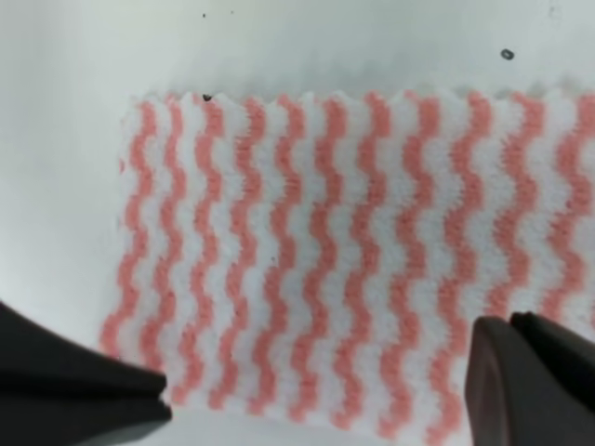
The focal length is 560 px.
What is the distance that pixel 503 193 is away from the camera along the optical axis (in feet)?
0.549

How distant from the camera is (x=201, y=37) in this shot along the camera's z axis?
21.2cm

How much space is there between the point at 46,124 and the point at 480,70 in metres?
0.169

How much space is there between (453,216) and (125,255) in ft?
0.391

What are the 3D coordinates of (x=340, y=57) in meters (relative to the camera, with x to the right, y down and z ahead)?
(0.018, -0.062, 0.194)

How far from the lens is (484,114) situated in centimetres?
17.2

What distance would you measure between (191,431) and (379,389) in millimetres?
75

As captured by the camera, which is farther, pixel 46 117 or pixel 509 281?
pixel 46 117

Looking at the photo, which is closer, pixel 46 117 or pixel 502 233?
pixel 502 233

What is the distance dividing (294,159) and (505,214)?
69 mm

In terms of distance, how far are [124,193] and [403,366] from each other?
0.120 meters

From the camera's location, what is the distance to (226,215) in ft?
0.644

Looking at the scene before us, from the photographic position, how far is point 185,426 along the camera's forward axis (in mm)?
207

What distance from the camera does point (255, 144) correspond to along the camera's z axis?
0.643 ft

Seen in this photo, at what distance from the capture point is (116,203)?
8.67 inches

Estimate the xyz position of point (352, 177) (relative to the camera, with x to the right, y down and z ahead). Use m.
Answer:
(0.021, -0.020, 0.183)

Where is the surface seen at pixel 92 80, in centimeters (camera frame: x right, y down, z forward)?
(-7.8, -6.4, 22.8)

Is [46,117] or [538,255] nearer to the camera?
[538,255]

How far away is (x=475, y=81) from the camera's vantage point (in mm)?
178

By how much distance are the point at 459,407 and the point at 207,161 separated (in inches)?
4.52

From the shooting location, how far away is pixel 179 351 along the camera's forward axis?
19.7 cm
